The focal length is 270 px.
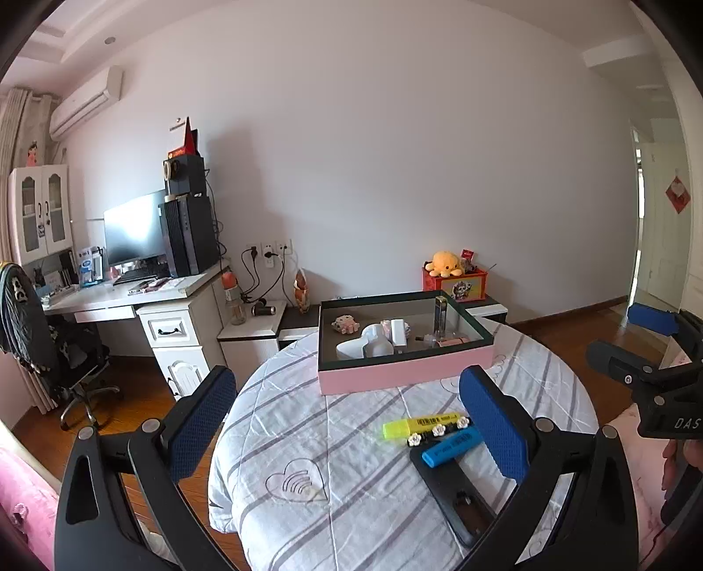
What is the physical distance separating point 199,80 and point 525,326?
9.238 ft

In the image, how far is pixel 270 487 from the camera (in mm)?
229

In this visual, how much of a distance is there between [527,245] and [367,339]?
5.550ft

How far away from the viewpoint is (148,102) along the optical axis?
1.089m

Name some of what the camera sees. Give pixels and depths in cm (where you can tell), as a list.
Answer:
- round table [307,439]: 29.9 cm
- black phone case [457,496]: 18.7 cm
- pink box [396,374]: 38.1 cm
- white desk [144,299]: 92.6 cm
- blue highlighter [453,446]: 24.5 cm
- office chair [52,352]

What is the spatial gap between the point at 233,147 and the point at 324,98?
572 millimetres

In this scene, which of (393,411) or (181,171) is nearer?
(393,411)

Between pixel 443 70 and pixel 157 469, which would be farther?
pixel 443 70

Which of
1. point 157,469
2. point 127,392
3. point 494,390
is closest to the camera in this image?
point 157,469

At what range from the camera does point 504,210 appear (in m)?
1.462

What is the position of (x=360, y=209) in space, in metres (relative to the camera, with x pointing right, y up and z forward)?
(0.082, 0.430, 1.422)

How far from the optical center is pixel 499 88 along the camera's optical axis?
3.956 ft

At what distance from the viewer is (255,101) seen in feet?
3.910

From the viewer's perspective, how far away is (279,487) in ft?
0.754

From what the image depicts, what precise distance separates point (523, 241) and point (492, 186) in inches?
17.62

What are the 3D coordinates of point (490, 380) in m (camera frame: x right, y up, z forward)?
(0.056, -0.035, 0.090)

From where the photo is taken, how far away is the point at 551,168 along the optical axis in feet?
4.524

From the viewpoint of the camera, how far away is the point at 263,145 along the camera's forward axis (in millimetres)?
1278
